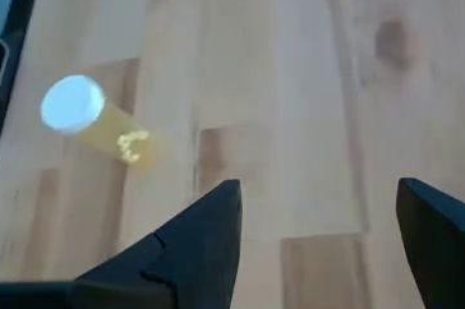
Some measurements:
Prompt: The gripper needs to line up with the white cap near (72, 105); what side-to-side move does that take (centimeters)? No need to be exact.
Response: Looks like 11 cm left.

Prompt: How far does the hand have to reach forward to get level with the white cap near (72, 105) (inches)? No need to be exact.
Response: Roughly 3 in ahead of the tips.

